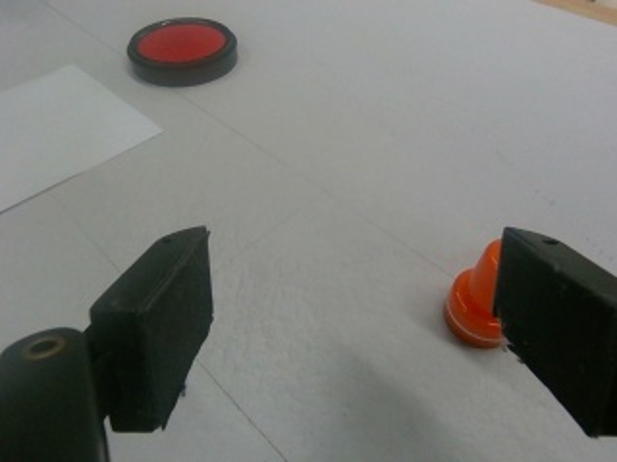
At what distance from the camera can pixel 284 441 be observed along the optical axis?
0.418 ft

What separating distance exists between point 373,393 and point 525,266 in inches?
2.88

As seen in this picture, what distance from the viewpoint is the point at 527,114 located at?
243 mm

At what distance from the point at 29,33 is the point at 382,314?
32.4 cm

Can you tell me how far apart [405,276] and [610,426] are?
101 millimetres

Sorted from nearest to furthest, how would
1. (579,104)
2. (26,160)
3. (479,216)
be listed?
(479,216) → (26,160) → (579,104)

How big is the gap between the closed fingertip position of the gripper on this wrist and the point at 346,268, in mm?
58

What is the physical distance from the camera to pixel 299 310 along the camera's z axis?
0.515ft

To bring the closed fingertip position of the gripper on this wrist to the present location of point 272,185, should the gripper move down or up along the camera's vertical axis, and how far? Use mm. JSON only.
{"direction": "up", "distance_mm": 30}

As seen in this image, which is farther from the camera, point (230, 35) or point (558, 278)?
point (230, 35)

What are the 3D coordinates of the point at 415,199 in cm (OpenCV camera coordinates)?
(5.1, -1.5, 19.6)

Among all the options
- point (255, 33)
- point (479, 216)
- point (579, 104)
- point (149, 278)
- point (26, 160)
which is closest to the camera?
point (149, 278)

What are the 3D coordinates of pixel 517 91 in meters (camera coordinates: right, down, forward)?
(0.131, -0.087, 0.259)

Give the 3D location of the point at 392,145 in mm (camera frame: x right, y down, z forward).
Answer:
(45, -46, 222)

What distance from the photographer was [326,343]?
14.8 centimetres

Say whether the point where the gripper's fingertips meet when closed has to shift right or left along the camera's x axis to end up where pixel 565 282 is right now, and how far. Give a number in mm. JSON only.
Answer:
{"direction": "right", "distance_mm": 36}

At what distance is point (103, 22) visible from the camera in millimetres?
316

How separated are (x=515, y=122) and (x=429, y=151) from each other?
62 millimetres

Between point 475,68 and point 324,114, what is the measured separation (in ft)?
0.38

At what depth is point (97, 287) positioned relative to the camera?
0.16 meters

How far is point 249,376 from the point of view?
5.52 inches

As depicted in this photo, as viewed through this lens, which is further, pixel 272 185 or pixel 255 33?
pixel 255 33

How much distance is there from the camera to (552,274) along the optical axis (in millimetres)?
79

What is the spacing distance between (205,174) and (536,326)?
0.16m

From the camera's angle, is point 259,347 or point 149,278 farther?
point 259,347

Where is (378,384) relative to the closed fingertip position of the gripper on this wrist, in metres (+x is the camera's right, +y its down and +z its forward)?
(0.013, 0.043, 0.027)

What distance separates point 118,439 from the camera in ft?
0.39
